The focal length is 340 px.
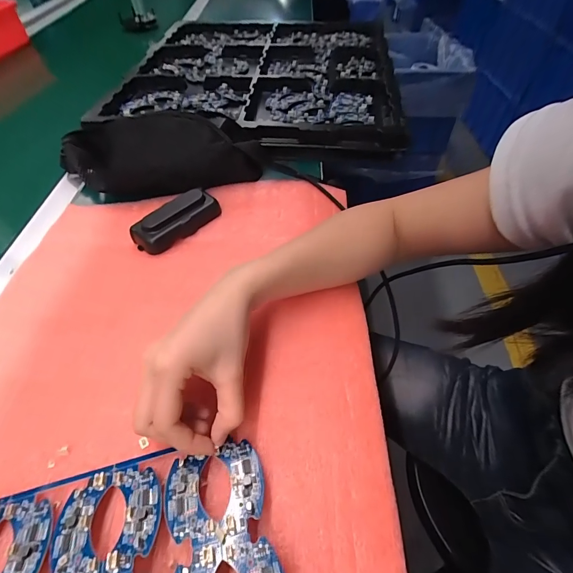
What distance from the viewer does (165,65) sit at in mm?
727

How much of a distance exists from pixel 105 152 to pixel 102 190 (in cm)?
5.1

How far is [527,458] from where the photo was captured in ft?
1.22

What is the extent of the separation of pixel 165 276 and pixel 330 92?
1.597ft

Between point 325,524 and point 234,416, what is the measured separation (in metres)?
0.10

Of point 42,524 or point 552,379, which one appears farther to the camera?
point 552,379

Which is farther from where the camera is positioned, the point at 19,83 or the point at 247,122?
the point at 19,83

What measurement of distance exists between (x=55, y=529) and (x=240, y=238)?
30.7 centimetres

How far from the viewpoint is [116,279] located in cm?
37.8

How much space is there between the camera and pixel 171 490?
0.785ft

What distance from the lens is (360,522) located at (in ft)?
0.79

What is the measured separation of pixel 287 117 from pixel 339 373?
0.46m

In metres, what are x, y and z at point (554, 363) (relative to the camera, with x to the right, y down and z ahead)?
(0.293, 0.085, 0.377)

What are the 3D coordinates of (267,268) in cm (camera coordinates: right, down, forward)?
(-1.6, -1.5, 29.8)

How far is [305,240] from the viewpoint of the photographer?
339 millimetres

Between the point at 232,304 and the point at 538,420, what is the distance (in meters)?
0.36

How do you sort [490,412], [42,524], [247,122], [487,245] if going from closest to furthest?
[42,524]
[487,245]
[490,412]
[247,122]

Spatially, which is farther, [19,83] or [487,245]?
[19,83]

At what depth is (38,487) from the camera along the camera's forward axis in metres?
0.25

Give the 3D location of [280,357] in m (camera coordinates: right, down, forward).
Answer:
(-0.006, 0.064, 0.314)

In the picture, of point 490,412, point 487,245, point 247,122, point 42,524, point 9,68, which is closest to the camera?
point 42,524

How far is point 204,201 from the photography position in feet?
1.41

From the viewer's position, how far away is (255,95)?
0.62 meters
